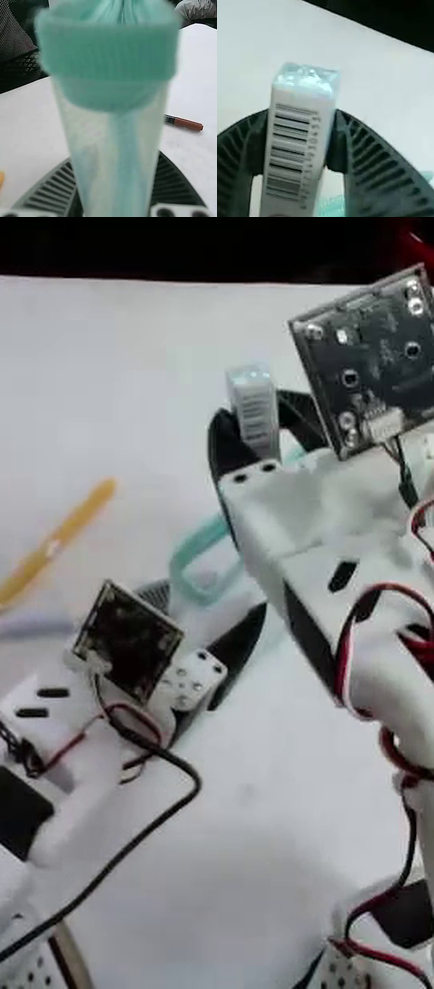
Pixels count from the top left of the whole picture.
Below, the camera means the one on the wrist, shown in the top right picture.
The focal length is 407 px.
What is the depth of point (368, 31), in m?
0.56
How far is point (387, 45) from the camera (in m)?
0.55
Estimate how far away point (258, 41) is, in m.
0.53
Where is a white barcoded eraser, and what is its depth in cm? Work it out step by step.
Pixel: (294, 155)
Opposite edges: (264, 162), (322, 173)
Apparent span = √((322 − 264)² + (173 − 162)²) = 59 px
Physical span ≈ 1.8 cm
Depth = focal length × physical span ÷ apparent span = 407 × 1.8 ÷ 59 = 12.4 cm
